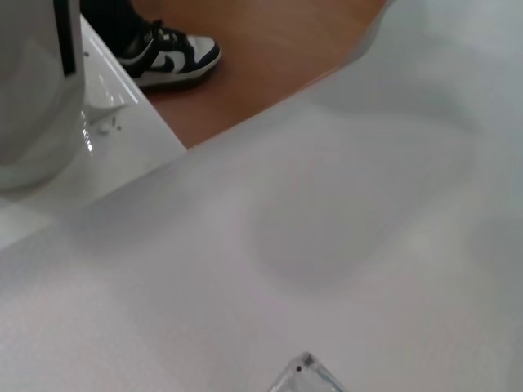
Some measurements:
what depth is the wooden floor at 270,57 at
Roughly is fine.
126 centimetres
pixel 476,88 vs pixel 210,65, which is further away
Pixel 210,65
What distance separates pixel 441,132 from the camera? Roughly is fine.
37 centimetres
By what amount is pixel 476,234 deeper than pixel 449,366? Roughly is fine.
5 centimetres
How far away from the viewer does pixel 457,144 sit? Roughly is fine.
37 centimetres
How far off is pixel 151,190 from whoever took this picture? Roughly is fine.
30 centimetres
